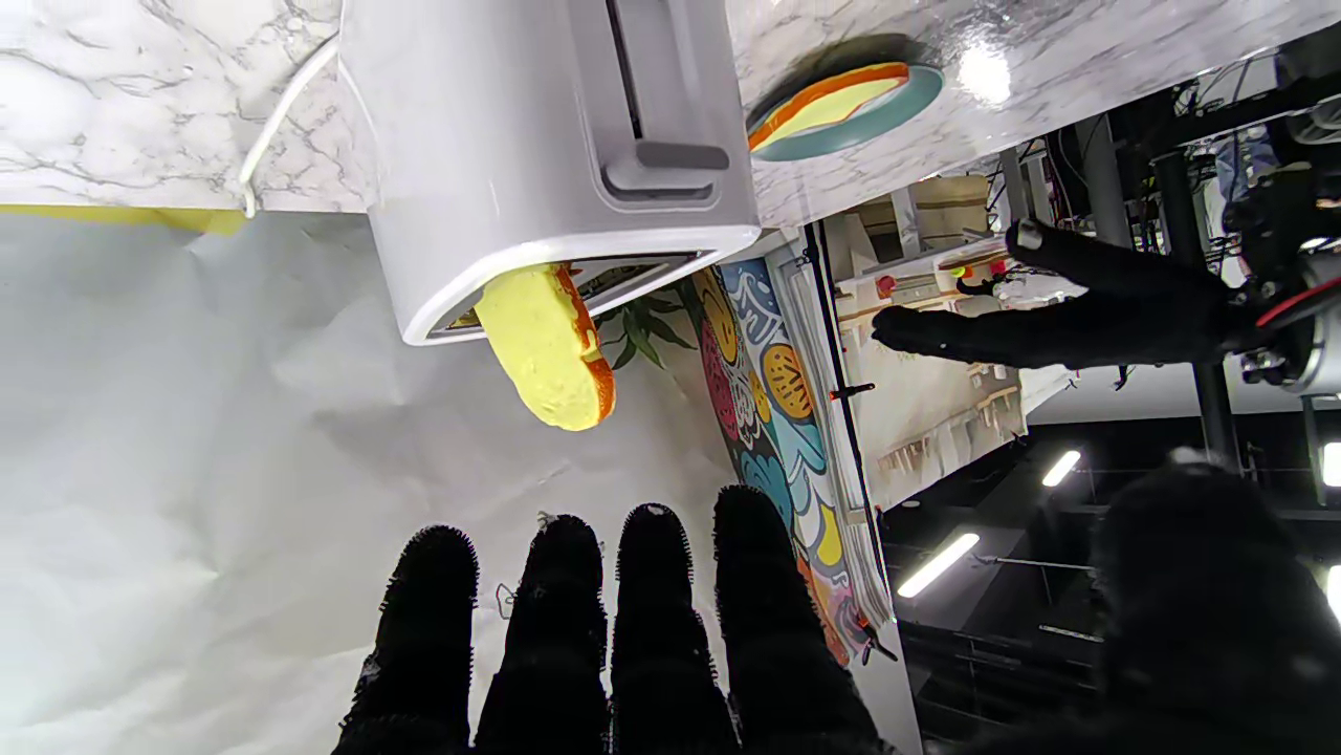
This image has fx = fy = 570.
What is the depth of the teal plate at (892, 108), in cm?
51.9
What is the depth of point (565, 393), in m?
0.296
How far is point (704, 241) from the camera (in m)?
0.238
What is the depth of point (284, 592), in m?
0.721
